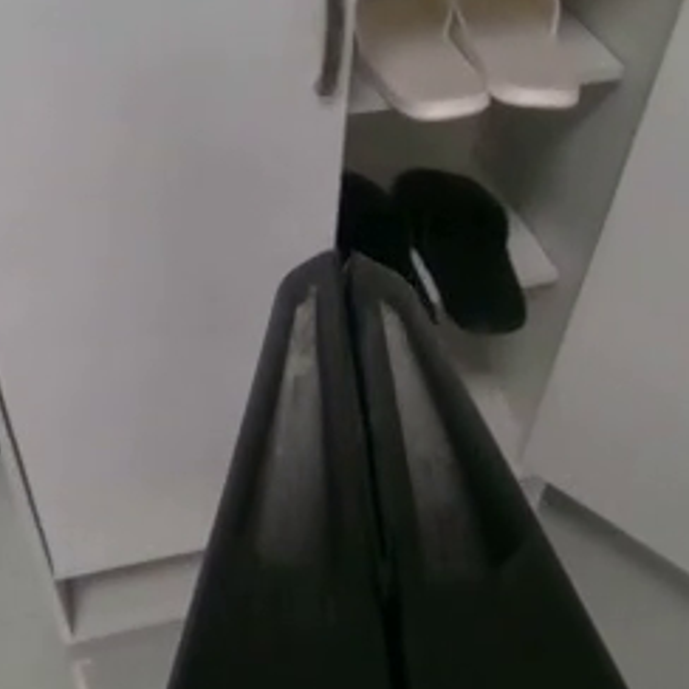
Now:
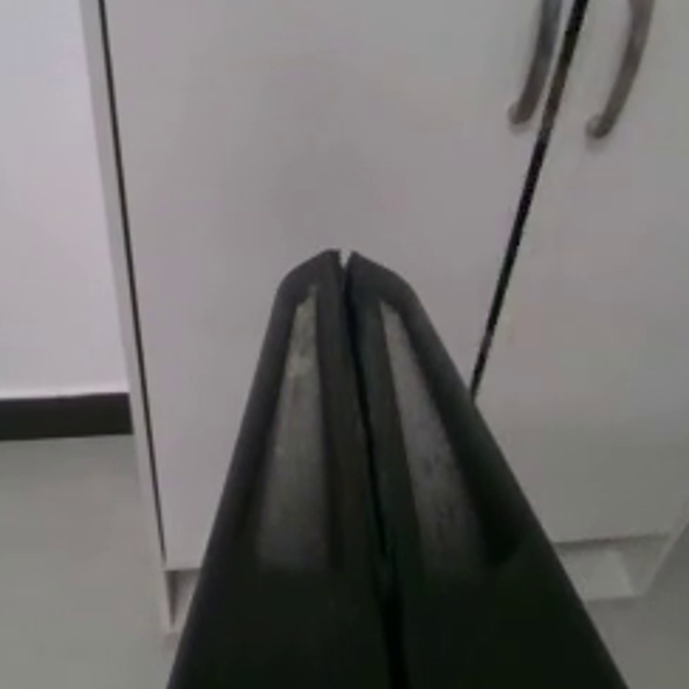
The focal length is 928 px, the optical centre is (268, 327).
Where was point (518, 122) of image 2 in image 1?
[325, 94]
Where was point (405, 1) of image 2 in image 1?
out of view
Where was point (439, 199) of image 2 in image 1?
[262, 179]
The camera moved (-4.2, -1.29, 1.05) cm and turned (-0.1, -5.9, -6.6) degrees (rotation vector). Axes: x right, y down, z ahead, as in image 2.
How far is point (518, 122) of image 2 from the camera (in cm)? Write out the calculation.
Same point in image 1: (325, 94)
Lens distortion: small
Without the rotation = (325, 94) rotated by (0.1, 5.9, 6.6) degrees = (449, 103)
Shift in x = 449 - 518 = -69 px
Pixels from centre = 449 - 268 = 181 px
Depth = (focal length * move right - pixels from centre * move ahead) / shift = (928 * (-4.2) - 181 * 1.05) / (-69) = (-3897.6 - 190.05) / (-69) = -4087.65 / (-69) = 59.2 cm
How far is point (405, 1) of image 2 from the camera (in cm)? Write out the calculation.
Same point in image 1: out of view, so can't triangulate
Depth: about 51.9 cm
